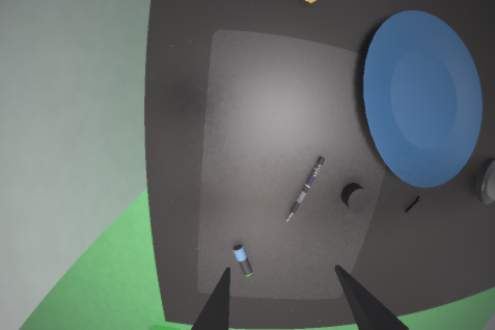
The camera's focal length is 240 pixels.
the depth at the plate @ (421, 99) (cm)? approximately 23.9 centimetres
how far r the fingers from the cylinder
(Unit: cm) approximately 16.5 centimetres
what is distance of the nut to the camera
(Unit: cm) approximately 20.7 centimetres
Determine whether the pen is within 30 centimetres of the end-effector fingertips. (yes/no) yes
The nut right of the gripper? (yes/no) yes
